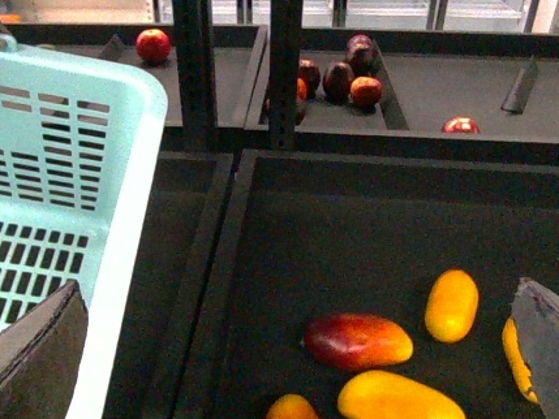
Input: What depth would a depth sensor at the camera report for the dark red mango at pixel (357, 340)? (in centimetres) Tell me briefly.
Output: Around 59.4 cm.
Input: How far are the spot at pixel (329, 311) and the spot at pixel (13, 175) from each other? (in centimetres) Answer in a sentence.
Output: The distance is about 40.7 cm.
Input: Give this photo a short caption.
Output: Colourful fruit in dark display trays
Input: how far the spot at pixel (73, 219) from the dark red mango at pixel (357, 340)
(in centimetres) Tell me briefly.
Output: Approximately 33.2 cm.
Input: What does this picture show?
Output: It shows mango-like fruits in red, orange and yellow on dark shelving or trays, with part of a pale slotted plastic basket at the left and gripper tips at the lower edges.
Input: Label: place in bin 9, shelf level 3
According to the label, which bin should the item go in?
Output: Bin 9
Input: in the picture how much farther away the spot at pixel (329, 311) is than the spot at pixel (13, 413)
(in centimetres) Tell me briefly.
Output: by 59.6 cm
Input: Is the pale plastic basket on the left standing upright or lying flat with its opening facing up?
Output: It is hard to tell how the basket is resting, since only part of it is in view.
